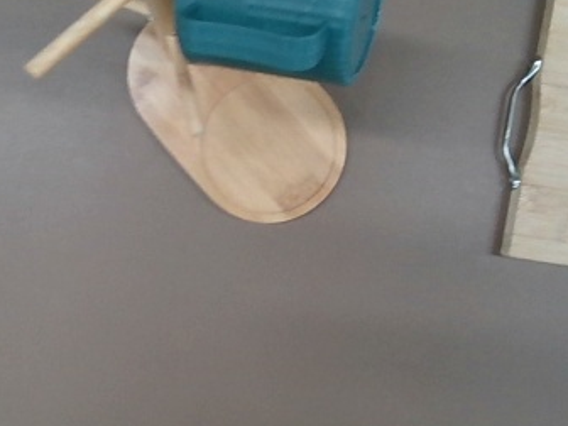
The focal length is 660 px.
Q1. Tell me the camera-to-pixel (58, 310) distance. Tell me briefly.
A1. Roughly 57.7 centimetres.

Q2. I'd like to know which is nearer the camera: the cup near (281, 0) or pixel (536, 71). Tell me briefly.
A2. The nearer one is the cup near (281, 0).

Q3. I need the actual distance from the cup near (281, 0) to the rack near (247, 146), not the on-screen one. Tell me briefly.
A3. Just about 25.2 centimetres.

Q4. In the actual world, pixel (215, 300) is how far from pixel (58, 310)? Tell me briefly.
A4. The distance is about 14.4 centimetres.

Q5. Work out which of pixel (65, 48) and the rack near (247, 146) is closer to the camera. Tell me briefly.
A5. Closer: pixel (65, 48)

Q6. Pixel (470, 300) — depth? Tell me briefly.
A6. 62.4 centimetres from the camera.

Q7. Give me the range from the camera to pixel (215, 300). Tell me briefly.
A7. 59.5 centimetres, roughly.

